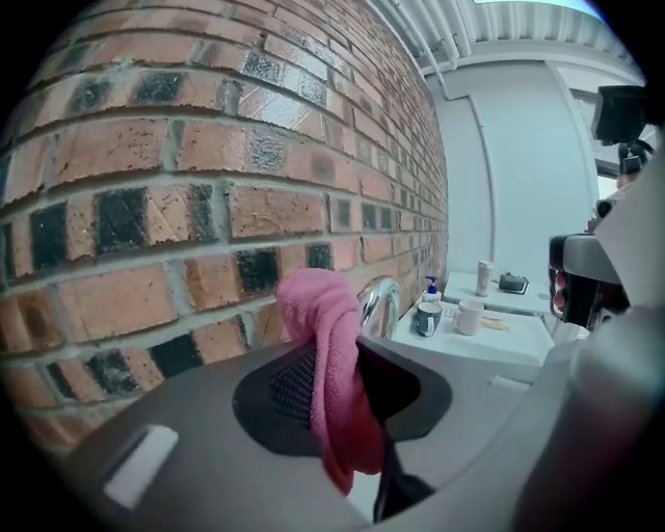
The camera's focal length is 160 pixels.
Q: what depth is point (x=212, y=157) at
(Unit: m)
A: Around 0.099 m.
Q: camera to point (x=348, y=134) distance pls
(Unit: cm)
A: Approximately 21.1 cm.
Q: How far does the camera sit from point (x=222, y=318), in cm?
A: 12.5 cm, roughly.
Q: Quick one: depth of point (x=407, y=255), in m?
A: Its depth is about 0.443 m.
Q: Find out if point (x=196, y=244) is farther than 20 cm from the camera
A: No.
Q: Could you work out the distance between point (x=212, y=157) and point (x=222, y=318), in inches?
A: Around 5.7 in.
